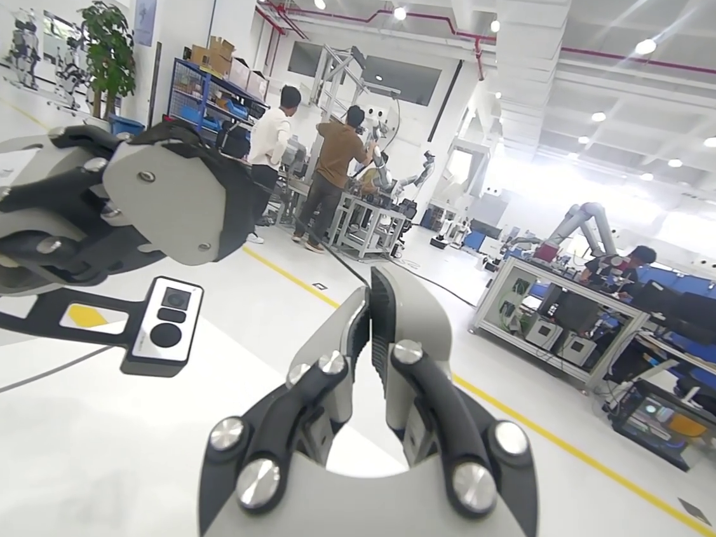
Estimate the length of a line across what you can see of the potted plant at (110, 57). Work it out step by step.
True size ~ 55.5 cm
Edges: (87, 61), (132, 55)
Apparent size = sqrt((132 - 87)**2 + (61 - 55)**2) = 45 px
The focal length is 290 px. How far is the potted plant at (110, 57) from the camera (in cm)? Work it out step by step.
Depth = focal length * true size / apparent size = 290 * 55.5 / 45 = 357.7 cm
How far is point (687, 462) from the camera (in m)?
2.04
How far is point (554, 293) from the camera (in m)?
3.04
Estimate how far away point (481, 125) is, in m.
5.82
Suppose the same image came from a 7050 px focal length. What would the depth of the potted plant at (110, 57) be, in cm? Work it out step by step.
Depth = focal length * true size / apparent size = 7050 * 55.5 / 45 = 8695.0 cm
